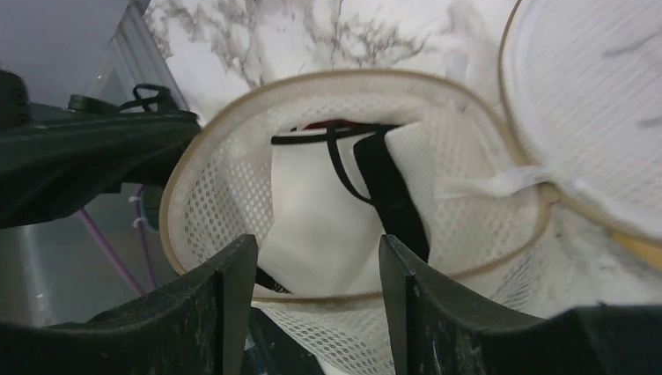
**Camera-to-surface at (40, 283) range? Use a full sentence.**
The camera sees the surface at (40, 283) at a depth of 723 mm.

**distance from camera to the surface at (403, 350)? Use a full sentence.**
Along the camera's viewing axis, the surface at (403, 350) is 91 mm out.

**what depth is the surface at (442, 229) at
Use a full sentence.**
From the viewpoint of this photo, the surface at (442, 229) is 169 mm away.

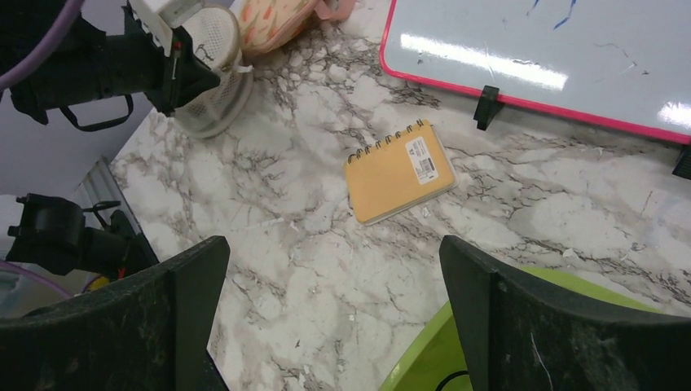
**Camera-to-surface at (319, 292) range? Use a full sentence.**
The camera sees the surface at (319, 292) at a depth of 364 mm.

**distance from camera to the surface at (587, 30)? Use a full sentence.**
Along the camera's viewing axis, the surface at (587, 30) is 263 mm out.

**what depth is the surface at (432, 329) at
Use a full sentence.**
From the viewpoint of this photo, the surface at (432, 329) is 222 mm away.

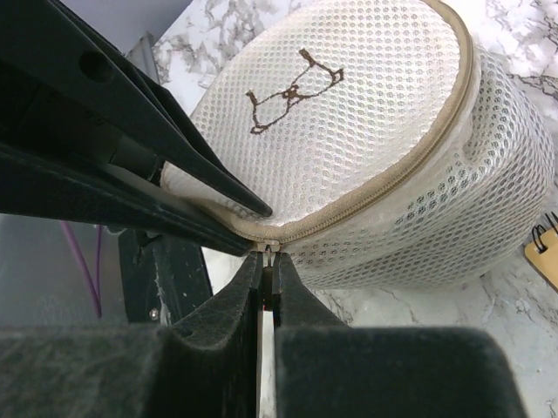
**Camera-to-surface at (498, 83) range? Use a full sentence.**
The camera sees the surface at (498, 83) at a depth of 152 mm.

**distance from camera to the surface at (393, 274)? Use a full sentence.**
Along the camera's viewing axis, the surface at (393, 274) is 183 mm out.

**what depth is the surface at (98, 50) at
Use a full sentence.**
From the viewpoint of this photo, the surface at (98, 50) is 107 mm away.

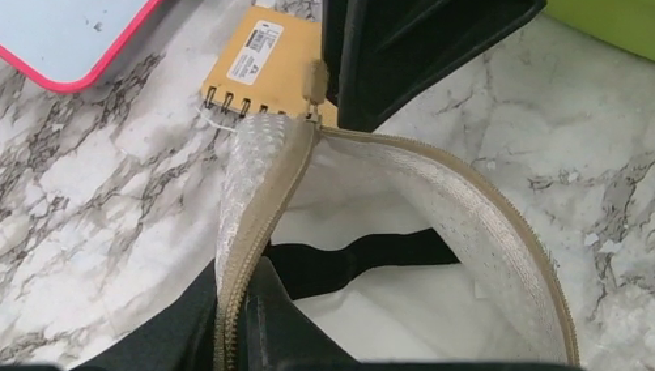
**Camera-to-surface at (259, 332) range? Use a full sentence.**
The camera sees the surface at (259, 332) at a depth of 91 mm.

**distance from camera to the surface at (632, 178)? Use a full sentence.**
Along the camera's viewing axis, the surface at (632, 178) is 343 mm out.

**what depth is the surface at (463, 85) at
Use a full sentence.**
From the viewpoint of this photo, the surface at (463, 85) is 371 mm away.

